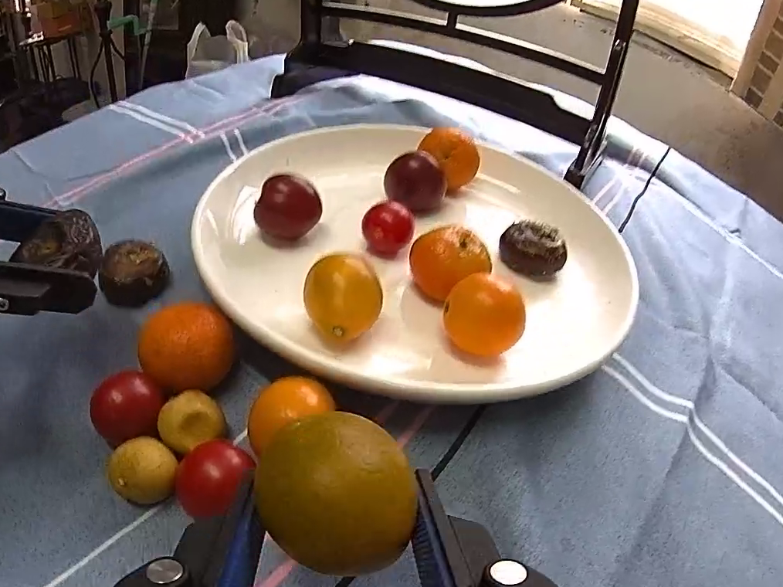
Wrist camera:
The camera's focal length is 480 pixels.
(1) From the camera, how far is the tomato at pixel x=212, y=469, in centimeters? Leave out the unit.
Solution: 15.8
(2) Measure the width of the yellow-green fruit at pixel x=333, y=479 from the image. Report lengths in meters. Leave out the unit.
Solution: 0.036
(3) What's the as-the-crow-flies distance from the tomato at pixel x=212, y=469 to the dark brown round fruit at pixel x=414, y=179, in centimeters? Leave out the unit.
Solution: 21.6
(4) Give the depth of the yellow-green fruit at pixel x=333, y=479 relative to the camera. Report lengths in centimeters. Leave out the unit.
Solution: 9.7
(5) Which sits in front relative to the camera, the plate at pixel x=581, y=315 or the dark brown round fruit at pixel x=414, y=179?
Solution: plate
